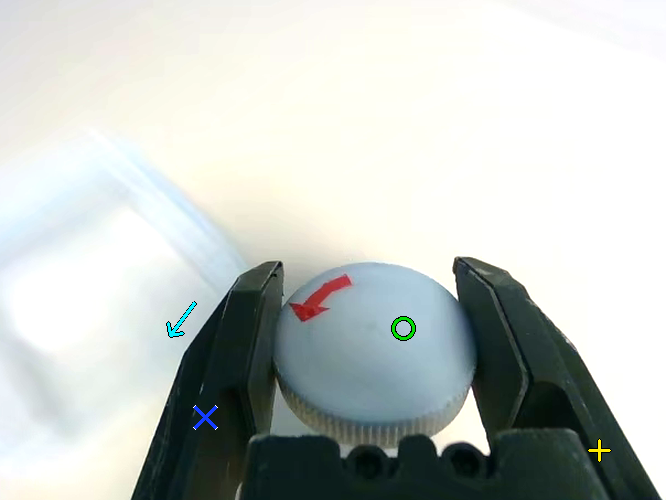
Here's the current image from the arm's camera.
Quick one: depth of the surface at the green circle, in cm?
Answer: about 10.5 cm
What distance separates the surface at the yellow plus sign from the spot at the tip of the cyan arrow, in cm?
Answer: about 16.7 cm
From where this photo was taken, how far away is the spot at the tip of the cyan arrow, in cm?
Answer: about 19.0 cm
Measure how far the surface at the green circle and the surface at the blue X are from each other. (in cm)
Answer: about 5.1 cm
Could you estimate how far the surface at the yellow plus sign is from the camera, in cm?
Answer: about 6.7 cm
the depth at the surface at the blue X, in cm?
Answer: about 7.2 cm
